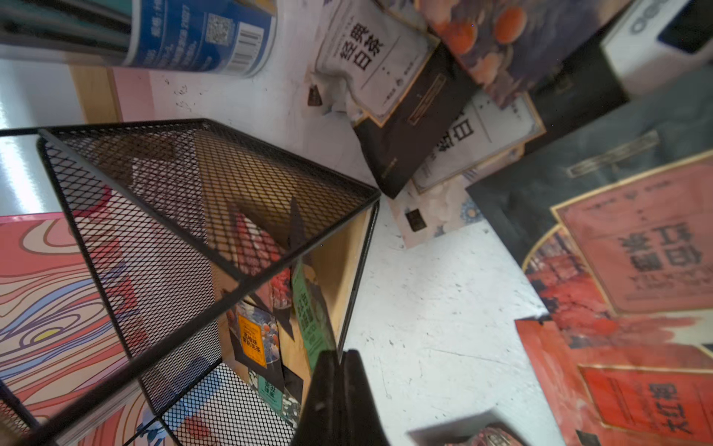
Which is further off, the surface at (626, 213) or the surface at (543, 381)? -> The surface at (543, 381)
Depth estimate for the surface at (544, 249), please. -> 10.2 centimetres
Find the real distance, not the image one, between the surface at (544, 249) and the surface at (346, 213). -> 8.5 centimetres
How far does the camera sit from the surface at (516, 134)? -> 9.1 centimetres
